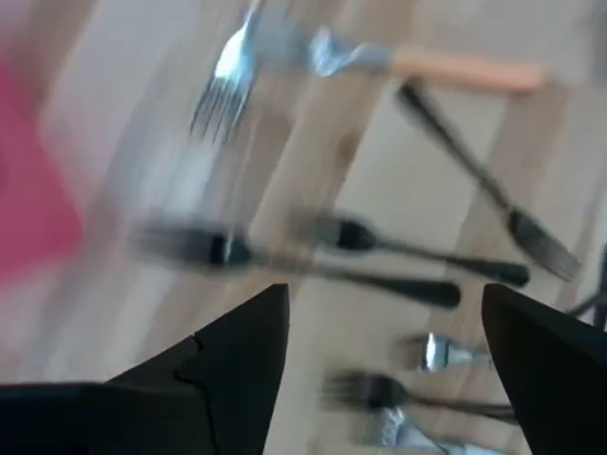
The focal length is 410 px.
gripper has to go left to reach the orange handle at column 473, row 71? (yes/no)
No.
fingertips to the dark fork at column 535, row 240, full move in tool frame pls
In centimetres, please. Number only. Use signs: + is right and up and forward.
(12.2, -5.0, 17.6)
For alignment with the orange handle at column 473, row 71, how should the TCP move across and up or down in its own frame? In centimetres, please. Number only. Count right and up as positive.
(7.3, 6.3)
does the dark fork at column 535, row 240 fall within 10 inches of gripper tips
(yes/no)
Yes.
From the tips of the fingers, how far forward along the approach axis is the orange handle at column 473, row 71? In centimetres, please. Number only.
20.1
